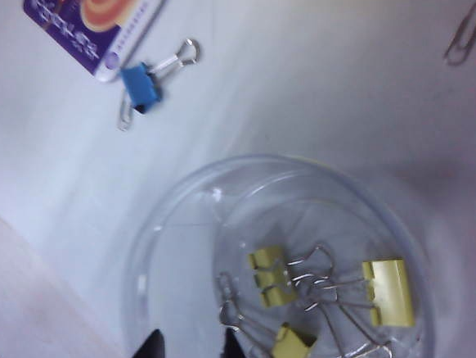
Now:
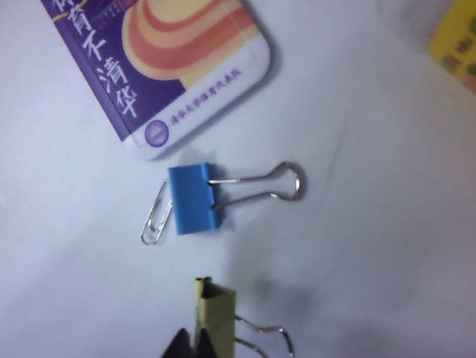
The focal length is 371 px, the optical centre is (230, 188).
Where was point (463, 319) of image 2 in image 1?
[310, 78]
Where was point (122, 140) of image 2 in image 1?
[93, 75]
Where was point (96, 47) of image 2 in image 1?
[69, 30]
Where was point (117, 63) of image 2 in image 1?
[82, 33]
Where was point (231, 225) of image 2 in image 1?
[168, 96]
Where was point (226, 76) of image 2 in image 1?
[141, 8]
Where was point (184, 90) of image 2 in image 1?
[120, 28]
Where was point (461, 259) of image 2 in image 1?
[297, 43]
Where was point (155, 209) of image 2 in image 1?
[122, 108]
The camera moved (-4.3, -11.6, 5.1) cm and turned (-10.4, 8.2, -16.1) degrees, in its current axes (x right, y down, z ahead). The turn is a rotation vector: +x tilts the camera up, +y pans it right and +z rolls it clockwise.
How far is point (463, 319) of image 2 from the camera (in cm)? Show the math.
Same point in image 1: (310, 78)
Lens distortion: small
Without the rotation = (310, 78) rotated by (10.4, -8.2, 16.1) degrees = (298, 26)
Parallax in y = 26 - 319 = -293 px
Pixels from centre = 26 - 188 = -162 px
Depth = (focal length · move down - pixels from centre · move ahead) / parallax = (371 · (-11.6) - (-162) · 5.1) / (-293) = (-4303.6 - (-826.2)) / (-293) = -3477.4 / (-293) = 11.9 cm
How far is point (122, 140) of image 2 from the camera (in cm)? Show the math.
Same point in image 1: (93, 75)
Lens distortion: small
Without the rotation = (93, 75) rotated by (10.4, -8.2, 16.1) degrees = (68, -62)
Parallax in y = -62 - 140 = -202 px
Pixels from centre = -62 - 188 = -250 px
Depth = (focal length · move down - pixels from centre · move ahead) / parallax = (371 · (-11.6) - (-250) · 5.1) / (-202) = (-4303.6 - (-1275)) / (-202) = -3028.6 / (-202) = 15.0 cm
